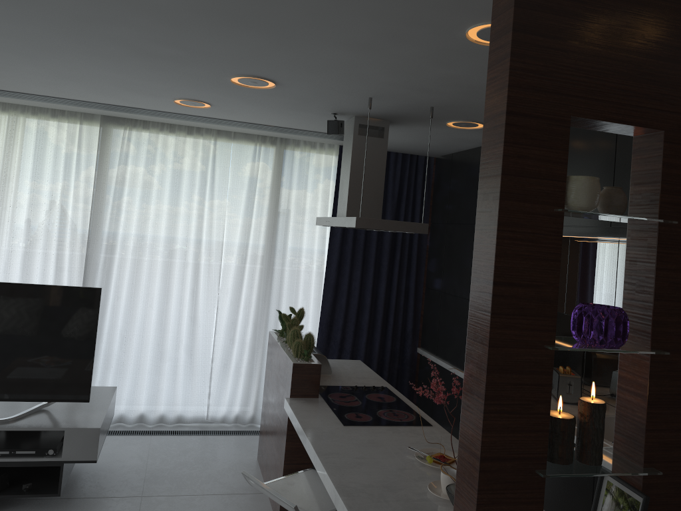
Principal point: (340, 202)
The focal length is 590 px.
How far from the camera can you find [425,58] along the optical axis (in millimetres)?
2556

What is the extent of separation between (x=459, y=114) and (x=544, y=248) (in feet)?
7.66

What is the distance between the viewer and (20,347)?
352cm

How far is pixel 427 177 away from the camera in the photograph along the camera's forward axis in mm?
5589

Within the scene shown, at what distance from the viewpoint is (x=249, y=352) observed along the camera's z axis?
521cm

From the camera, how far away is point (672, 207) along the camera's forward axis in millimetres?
1498

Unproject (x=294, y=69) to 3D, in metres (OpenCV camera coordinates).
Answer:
(-0.23, -0.66, 2.93)

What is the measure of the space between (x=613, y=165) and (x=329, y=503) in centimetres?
225

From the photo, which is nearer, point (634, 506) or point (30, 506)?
point (634, 506)

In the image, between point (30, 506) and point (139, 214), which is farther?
point (139, 214)

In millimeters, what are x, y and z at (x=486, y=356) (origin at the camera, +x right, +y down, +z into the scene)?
(338, 354, 1359)

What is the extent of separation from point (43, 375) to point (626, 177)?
11.6ft

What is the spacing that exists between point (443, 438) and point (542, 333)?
1.86m

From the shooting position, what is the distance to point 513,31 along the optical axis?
1394mm

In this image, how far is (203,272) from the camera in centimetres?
512

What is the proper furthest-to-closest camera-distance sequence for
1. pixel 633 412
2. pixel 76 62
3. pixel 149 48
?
pixel 76 62 → pixel 149 48 → pixel 633 412

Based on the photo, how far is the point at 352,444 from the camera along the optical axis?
2820 millimetres

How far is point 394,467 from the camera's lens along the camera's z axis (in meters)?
2.58

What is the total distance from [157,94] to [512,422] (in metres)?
3.16

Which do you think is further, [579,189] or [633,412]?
[633,412]

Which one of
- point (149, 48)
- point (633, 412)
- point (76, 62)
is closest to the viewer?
point (633, 412)

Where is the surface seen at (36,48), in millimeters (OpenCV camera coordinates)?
(-1532, -779, 2957)

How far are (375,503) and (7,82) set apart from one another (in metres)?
3.43
